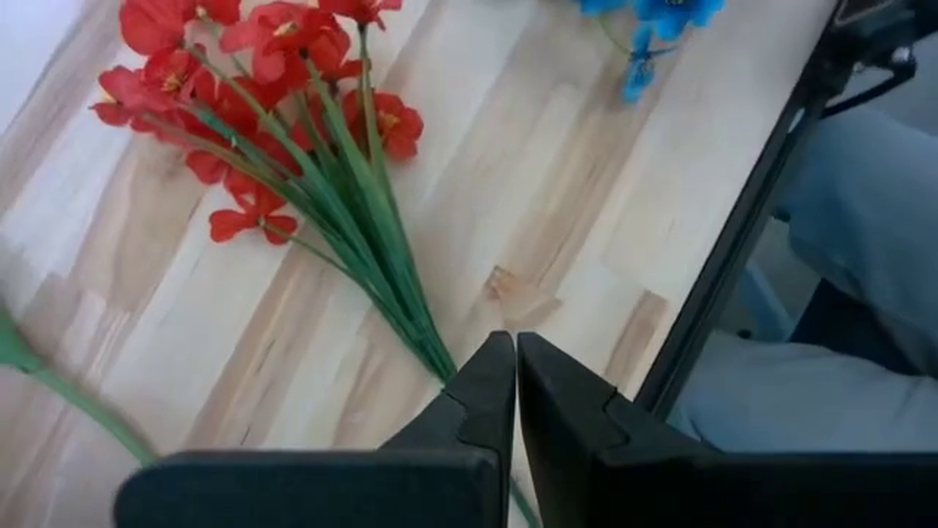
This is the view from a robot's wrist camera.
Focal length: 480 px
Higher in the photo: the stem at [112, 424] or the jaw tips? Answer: The jaw tips are higher in the photo.
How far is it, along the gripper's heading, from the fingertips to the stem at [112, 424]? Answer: 0.08 metres ahead.
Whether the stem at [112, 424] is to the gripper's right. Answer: nope
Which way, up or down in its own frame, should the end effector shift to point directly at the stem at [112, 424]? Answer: Move the gripper down.
